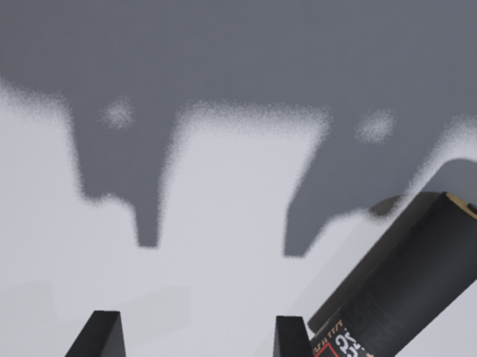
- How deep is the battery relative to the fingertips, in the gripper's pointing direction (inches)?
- 0.4 in.
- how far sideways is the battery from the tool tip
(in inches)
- Right 2.2 in.
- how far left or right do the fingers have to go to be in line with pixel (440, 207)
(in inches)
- Right 2.5 in.
